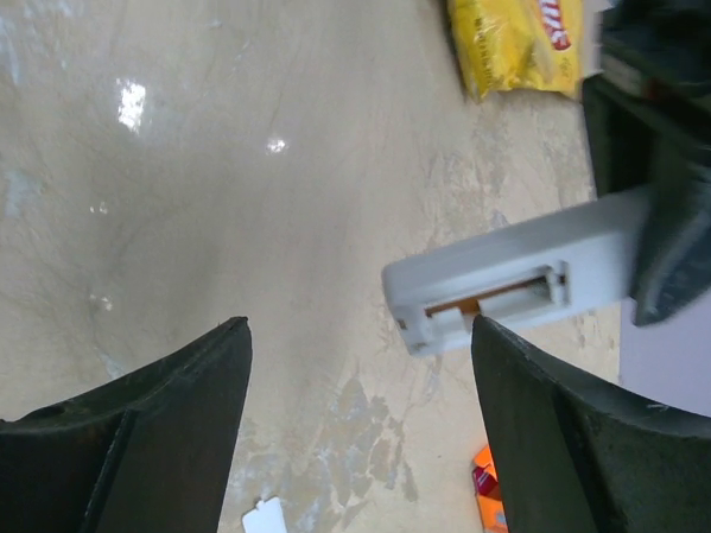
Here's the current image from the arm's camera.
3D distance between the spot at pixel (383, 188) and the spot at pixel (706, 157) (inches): 10
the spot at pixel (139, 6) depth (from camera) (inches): 9
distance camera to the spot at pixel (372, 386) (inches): 13
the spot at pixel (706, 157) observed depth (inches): 4
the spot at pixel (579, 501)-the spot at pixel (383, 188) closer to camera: spot at pixel (579, 501)
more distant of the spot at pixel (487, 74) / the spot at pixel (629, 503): spot at pixel (487, 74)
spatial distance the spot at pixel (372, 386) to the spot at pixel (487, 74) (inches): 10
